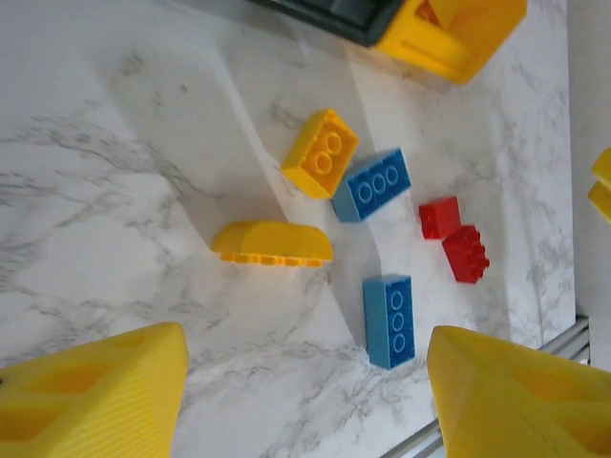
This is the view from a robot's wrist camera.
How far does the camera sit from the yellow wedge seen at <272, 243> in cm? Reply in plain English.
The yellow wedge seen at <272, 243> sits 19.5 cm from the camera.
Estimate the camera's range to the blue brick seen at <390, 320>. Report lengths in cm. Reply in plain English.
In camera coordinates, the blue brick seen at <390, 320> has a depth of 27.0 cm.
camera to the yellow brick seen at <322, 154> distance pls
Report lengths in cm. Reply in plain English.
Seen from the camera, the yellow brick seen at <322, 154> lies at a depth of 23.0 cm.
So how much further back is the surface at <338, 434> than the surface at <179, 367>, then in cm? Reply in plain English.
The surface at <338, 434> is more remote from the camera than the surface at <179, 367> by 17.6 cm.
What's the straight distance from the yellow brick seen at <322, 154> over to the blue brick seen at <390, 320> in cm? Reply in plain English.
Measured in 3D, the distance from the yellow brick seen at <322, 154> to the blue brick seen at <390, 320> is 13.0 cm.
